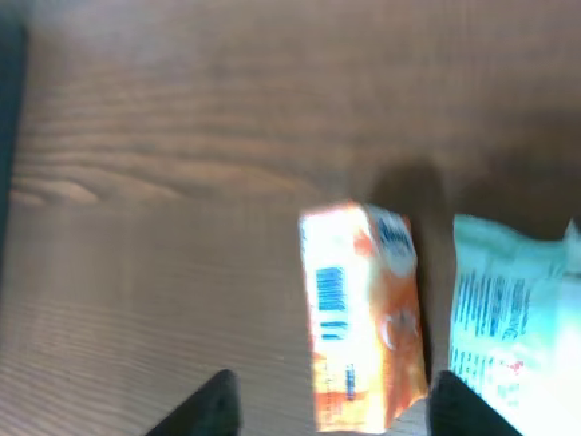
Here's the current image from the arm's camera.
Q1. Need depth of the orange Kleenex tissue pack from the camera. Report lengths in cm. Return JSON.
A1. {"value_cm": 14}

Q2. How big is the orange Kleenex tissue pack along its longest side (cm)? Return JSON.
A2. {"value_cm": 7}

